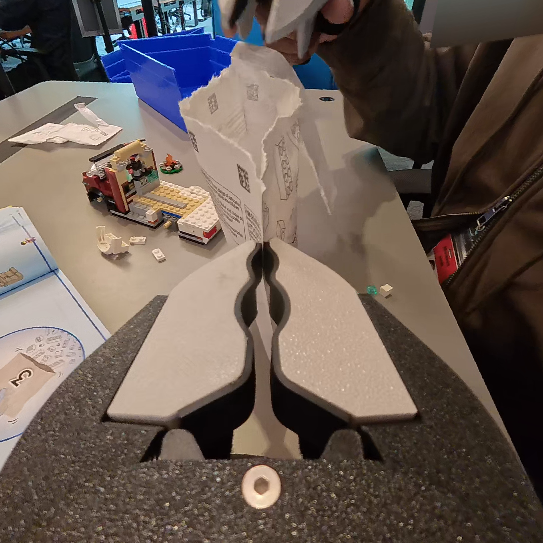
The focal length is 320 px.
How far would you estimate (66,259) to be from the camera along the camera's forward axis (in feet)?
1.04

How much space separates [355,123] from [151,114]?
0.42m

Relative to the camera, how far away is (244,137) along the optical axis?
0.538 ft

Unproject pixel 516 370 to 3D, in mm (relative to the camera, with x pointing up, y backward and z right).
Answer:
(-85, -286, 213)

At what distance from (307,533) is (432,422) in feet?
0.11

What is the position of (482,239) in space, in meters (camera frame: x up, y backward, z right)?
(0.032, -0.319, 0.206)

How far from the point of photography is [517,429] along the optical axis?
311 millimetres

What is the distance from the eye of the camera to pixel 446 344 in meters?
0.26

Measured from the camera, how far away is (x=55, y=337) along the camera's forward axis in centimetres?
24.5

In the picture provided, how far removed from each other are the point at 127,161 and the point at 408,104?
12.92 inches

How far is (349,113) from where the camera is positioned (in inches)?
16.73

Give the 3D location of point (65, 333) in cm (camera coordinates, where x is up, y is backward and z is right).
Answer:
(-4.8, -24.9, -16.2)

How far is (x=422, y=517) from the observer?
0.05m

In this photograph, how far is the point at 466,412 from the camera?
65mm

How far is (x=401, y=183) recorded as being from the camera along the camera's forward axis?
60.2 centimetres
